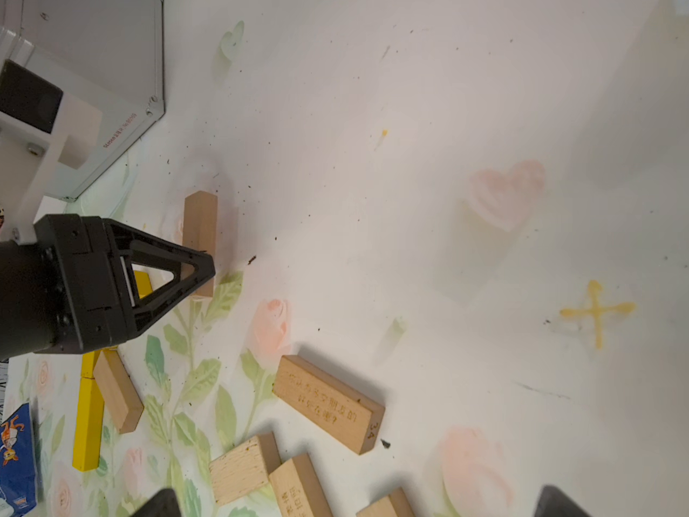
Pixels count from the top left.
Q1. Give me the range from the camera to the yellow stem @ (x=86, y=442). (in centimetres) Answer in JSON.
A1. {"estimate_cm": 39.3}

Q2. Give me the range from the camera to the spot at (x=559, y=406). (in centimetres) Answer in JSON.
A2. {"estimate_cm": 15.4}

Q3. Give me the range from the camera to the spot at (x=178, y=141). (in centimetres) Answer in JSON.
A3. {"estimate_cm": 39.7}

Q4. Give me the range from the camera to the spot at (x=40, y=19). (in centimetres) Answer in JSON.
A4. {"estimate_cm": 34.7}

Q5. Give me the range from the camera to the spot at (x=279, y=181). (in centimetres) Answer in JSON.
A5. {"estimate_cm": 29.0}

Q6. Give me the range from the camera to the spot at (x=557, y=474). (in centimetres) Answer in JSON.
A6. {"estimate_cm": 14.9}

